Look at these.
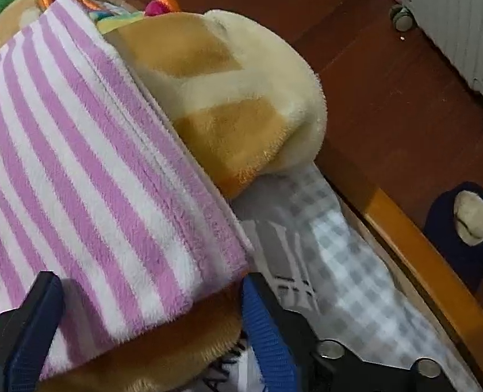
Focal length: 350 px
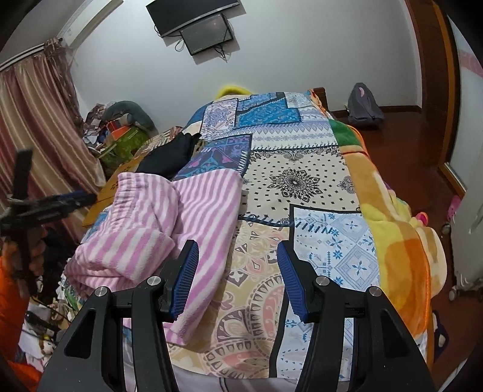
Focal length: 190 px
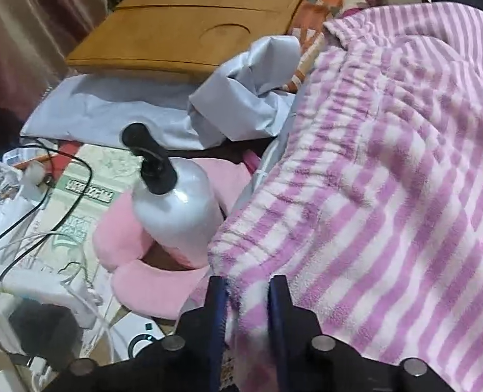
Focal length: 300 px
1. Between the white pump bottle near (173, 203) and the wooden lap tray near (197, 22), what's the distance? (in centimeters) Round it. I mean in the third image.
32 cm
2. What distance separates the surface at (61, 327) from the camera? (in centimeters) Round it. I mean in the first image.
10 cm
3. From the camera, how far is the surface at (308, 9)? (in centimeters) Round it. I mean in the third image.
47 cm
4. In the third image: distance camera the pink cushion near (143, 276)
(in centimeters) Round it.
29 cm
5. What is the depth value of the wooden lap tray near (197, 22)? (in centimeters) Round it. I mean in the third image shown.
40 cm
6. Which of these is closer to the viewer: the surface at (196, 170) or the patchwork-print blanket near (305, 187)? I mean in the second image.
The patchwork-print blanket near (305, 187)
